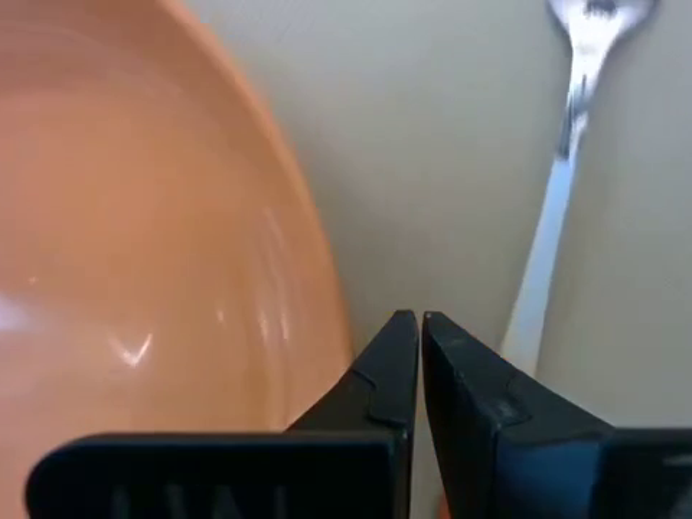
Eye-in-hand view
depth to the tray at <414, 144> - 0.133 m
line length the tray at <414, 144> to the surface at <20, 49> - 0.117 m
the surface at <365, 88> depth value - 0.136 m
